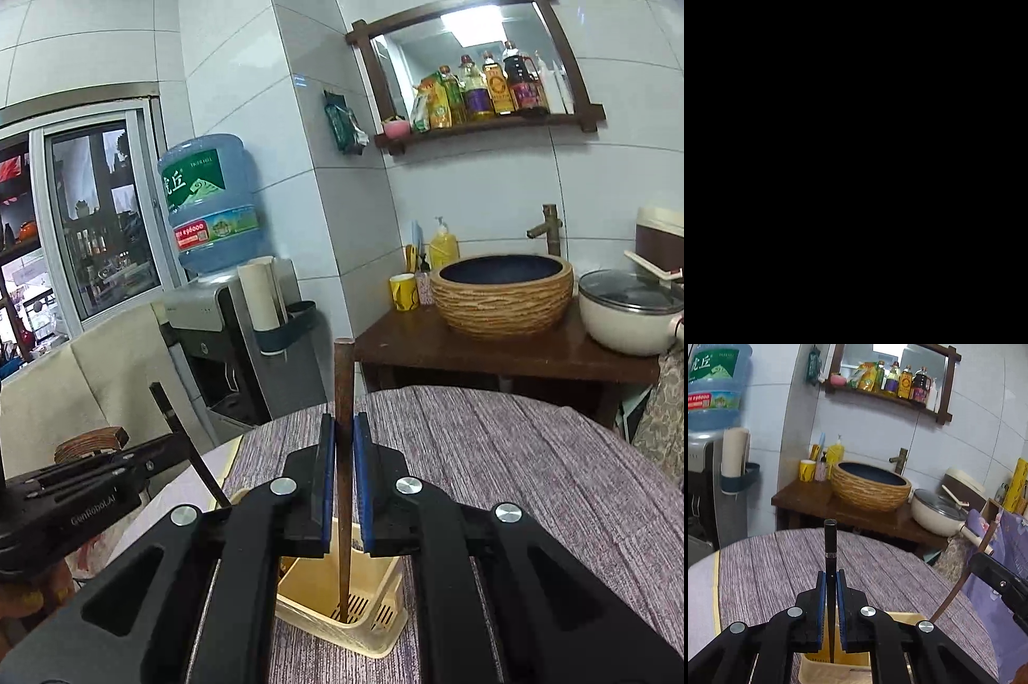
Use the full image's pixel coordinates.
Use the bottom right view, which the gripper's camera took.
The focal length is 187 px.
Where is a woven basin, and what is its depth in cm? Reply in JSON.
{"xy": [870, 485], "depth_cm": 68.7}
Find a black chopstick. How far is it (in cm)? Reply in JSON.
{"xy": [831, 548], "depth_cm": 11.0}
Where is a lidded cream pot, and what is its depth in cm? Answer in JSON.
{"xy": [937, 512], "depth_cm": 65.7}
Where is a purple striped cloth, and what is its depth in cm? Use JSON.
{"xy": [775, 573], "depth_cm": 40.8}
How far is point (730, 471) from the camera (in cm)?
56.0
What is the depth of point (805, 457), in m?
1.040
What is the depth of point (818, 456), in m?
1.040
